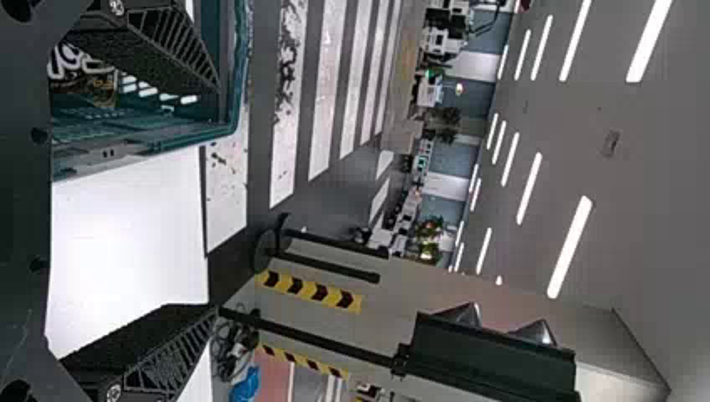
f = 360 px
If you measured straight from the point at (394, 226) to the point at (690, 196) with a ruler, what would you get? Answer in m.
7.62 metres
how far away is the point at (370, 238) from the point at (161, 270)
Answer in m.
5.91 metres
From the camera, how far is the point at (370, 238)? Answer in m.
6.41 metres
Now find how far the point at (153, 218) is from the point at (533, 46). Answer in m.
9.86 metres
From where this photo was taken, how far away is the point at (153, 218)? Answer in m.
0.51 metres
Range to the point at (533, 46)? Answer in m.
8.50 metres
